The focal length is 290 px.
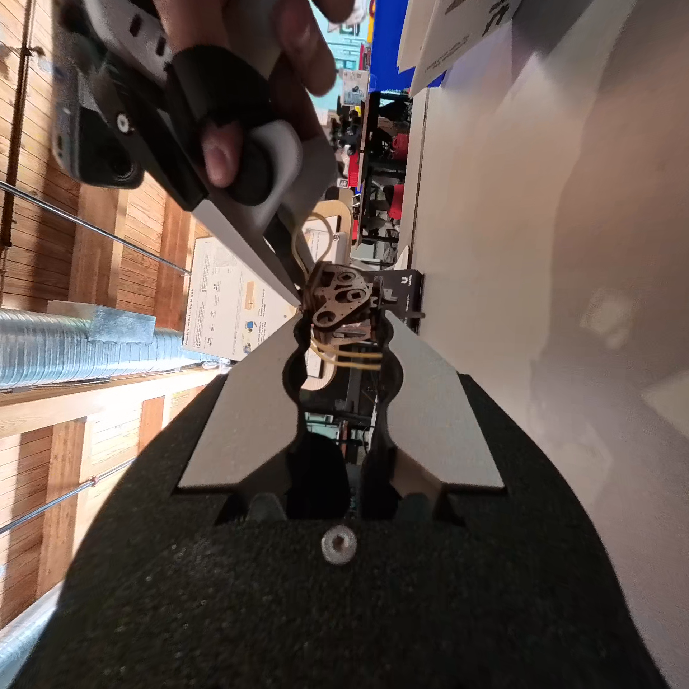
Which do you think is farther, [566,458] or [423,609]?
[566,458]

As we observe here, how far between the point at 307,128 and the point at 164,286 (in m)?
4.68

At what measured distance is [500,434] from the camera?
74 millimetres

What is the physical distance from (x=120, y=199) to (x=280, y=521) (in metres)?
3.83

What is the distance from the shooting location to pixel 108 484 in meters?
3.51

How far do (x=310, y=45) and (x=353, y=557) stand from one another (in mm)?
183

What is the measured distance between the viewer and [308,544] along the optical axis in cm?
5.0

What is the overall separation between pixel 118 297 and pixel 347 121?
3.13 meters

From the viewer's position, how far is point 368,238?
4406 mm

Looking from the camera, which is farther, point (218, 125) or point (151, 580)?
point (218, 125)

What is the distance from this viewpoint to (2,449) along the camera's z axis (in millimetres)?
2386

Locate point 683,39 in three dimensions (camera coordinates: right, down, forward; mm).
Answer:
(107, -97, 91)

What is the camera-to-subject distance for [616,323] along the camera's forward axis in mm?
104

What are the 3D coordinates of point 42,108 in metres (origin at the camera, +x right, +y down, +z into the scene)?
(-2.521, -1.969, 2.416)

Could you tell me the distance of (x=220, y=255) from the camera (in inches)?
26.50

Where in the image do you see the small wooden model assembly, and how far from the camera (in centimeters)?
(337, 298), 13.6 centimeters

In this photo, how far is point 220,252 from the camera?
2.211 feet
